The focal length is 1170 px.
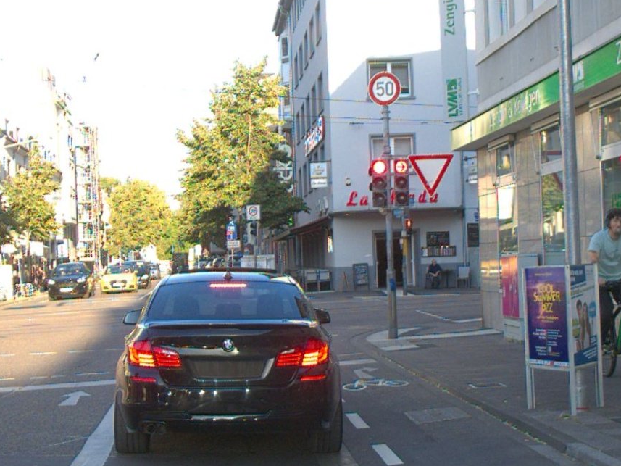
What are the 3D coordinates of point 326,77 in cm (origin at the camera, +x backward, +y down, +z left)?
(-5177, -653, -67)

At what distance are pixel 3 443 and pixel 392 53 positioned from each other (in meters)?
42.0

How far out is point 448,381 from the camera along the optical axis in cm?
1354

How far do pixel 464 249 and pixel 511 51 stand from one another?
30.9 m

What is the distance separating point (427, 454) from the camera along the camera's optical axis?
9.19 m

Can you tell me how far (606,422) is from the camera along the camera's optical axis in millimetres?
9661

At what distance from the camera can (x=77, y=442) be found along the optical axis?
1018cm

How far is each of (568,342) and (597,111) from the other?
6.29 meters

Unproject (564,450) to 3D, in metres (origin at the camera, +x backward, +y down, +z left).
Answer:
(-8.90, 1.57, -1.92)

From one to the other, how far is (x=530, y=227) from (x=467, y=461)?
11.0 m

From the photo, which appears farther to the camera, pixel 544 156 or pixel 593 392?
pixel 544 156

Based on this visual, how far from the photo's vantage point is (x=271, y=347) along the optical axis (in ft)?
29.0

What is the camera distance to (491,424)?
34.2ft

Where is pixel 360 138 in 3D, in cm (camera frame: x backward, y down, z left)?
(-5054, -388, -212)

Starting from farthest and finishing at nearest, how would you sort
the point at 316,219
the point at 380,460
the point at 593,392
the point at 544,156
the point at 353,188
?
the point at 316,219, the point at 353,188, the point at 544,156, the point at 593,392, the point at 380,460

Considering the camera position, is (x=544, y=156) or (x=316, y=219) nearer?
(x=544, y=156)

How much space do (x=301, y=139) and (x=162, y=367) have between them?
56.4 metres

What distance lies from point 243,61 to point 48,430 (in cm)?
4347

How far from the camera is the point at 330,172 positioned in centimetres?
5073

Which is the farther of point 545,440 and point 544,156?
point 544,156

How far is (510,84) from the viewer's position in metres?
20.6

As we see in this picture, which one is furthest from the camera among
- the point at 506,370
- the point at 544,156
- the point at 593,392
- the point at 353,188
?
the point at 353,188

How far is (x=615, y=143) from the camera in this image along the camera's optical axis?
50.1 ft
